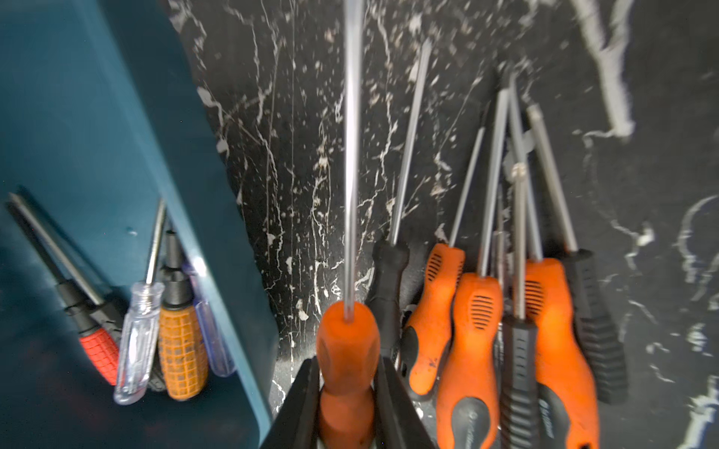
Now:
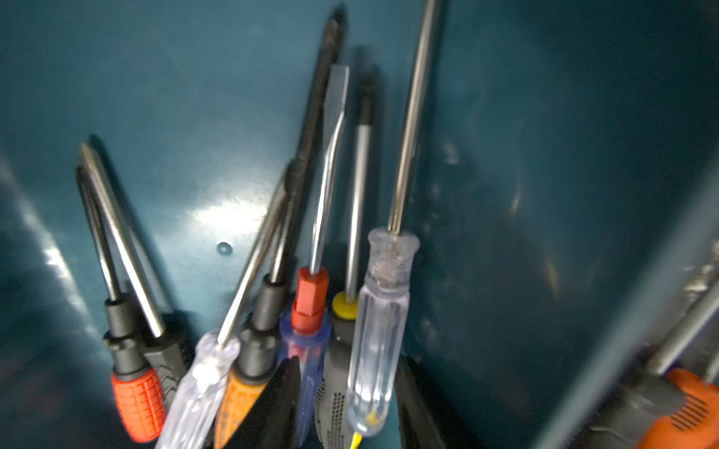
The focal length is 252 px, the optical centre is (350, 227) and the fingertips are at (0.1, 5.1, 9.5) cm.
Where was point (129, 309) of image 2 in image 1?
[71, 287]
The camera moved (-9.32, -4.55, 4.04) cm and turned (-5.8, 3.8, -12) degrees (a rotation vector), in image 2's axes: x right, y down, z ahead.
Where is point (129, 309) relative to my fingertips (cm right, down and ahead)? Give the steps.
Same point in image 1: (71, 287)
Lens distortion: small
Corrected for the turn = (71, 287) rotated by (5.8, -3.8, 12) degrees = (29, 200)
Disparity in y = 200 - 309 = -109 px
Pixels from centre = 200 - 227 = -27 px
Depth = (focal length · move down - pixels from centre · move ahead) / disparity = (252 · (-4.55) - (-27) · 4.04) / (-109) = (-1146.6 - (-109.08)) / (-109) = -1037.52 / (-109) = 9.5 cm
Right of the camera ≈ -8.4 cm
Down from the camera ≈ 2.9 cm
Offset = (right, down, depth) - fingertips = (-8.4, 2.9, 9.5) - (0.1, 5.1, 9.5) = (-8.5, -2.2, 0.0) cm
Would closing now pinch that exact spot? no
